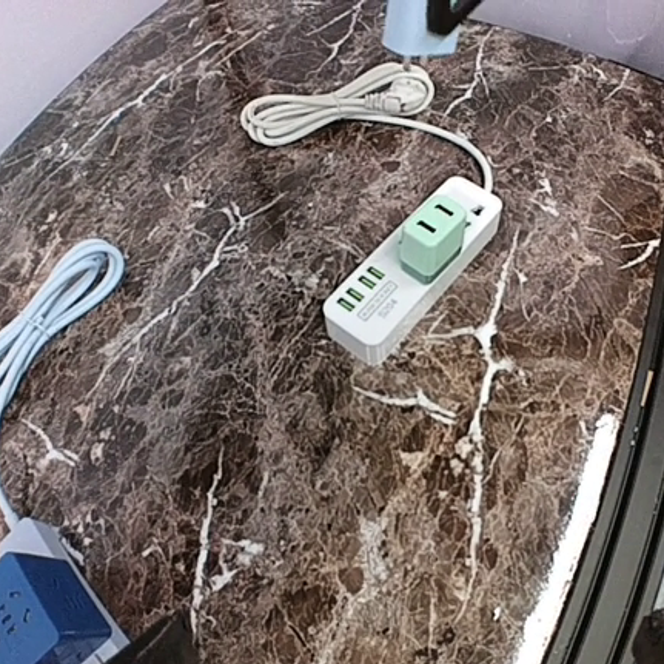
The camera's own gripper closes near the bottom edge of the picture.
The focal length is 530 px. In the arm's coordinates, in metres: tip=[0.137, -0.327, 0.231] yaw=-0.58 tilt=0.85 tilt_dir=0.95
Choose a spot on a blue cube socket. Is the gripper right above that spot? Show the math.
Blue cube socket: pixel (31, 617)
Where the gripper would land: (403, 616)
Gap right in the picture ≈ -0.197 m
Gap up in the picture ≈ -0.018 m
Picture right, in the arm's axes = (cos(yaw), sin(yaw)) = (cos(-0.58), sin(-0.58)) = (0.836, -0.548)
Picture up, in the arm's axes = (-sin(yaw), cos(yaw)) = (0.548, 0.836)
Move = gap right · picture right + gap up · picture up = -0.197 · (0.836, -0.548) + (-0.018) · (0.548, 0.836) = (-0.175, 0.093) m
New position = tip + move = (0.137, -0.327) + (-0.175, 0.093) = (-0.038, -0.234) m
Distance to move = √((-0.175)² + 0.093²) = 0.198 m
Lined up (within 0.02 m)? 0.198 ≥ 0.02, so no
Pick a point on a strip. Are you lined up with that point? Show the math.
Strip: pixel (393, 295)
Where the gripper would land: (403, 616)
Gap right in the picture ≈ -0.006 m
Gap up in the picture ≈ 0.201 m
Picture right, in the arm's axes = (cos(yaw), sin(yaw)) = (cos(-0.58), sin(-0.58)) = (0.836, -0.548)
Picture up, in the arm's axes = (-sin(yaw), cos(yaw)) = (0.548, 0.836)
Move = gap right · picture right + gap up · picture up = -0.006 · (0.836, -0.548) + 0.201 · (0.548, 0.836) = (0.105, 0.171) m
New position = tip + move = (0.137, -0.327) + (0.105, 0.171) = (0.242, -0.156) m
Distance to move = √(0.105² + 0.171²) = 0.201 m
Lined up (within 0.02 m)? 0.201 ≥ 0.02, so no
